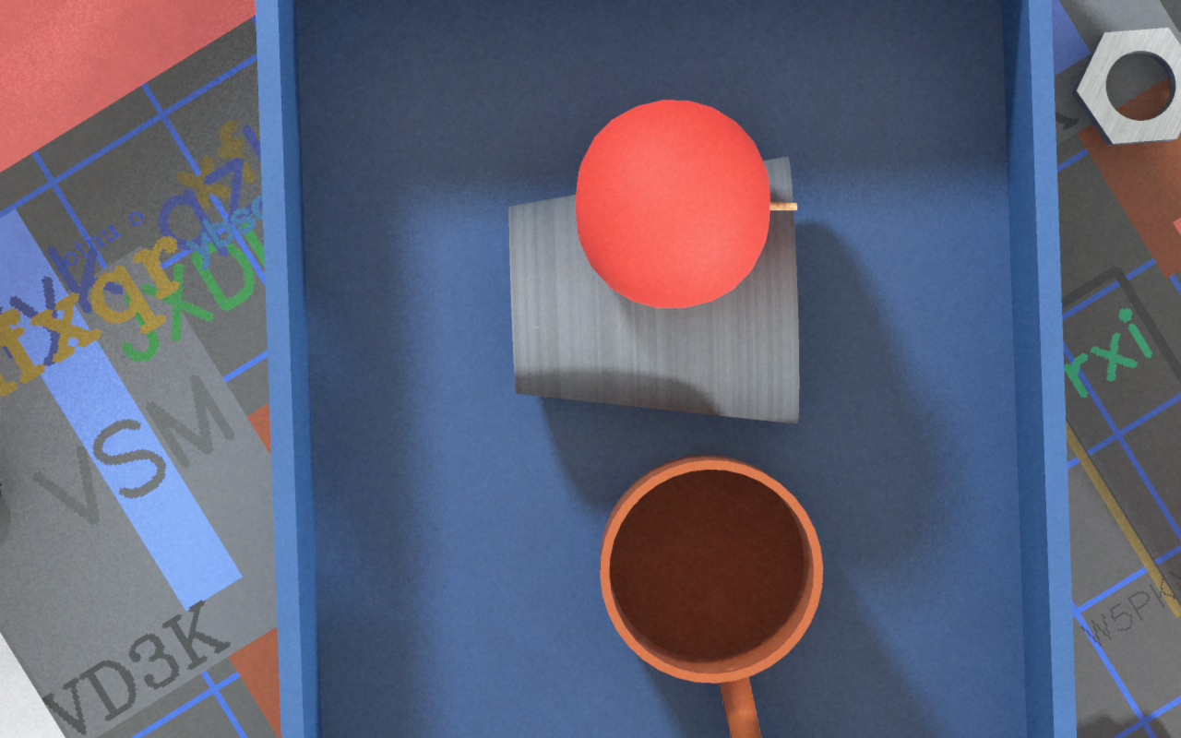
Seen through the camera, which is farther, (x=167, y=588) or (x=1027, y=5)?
(x=167, y=588)

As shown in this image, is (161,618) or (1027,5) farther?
(161,618)

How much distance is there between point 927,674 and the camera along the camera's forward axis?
1.917 m

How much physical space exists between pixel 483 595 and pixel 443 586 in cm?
1.4

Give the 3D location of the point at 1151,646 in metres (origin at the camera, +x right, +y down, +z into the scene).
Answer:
(0.196, 0.097, 1.920)

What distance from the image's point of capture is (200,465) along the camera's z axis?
191.9 cm

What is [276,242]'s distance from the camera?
1.799 meters

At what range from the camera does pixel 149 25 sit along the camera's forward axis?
1918 millimetres

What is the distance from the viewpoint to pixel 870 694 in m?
1.917

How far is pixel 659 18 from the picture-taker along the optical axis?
1915 millimetres

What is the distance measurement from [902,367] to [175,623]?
0.269 meters

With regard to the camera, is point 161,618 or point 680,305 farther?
point 161,618

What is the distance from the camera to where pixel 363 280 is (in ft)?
6.286

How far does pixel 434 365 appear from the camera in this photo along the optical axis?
6.287 ft

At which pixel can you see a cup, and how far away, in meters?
(648, 343), 1.836 meters

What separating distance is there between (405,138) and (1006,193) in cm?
21.0

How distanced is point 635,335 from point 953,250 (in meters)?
0.141

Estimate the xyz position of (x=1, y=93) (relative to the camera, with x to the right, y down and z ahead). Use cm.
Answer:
(-20.5, -9.6, 191.9)
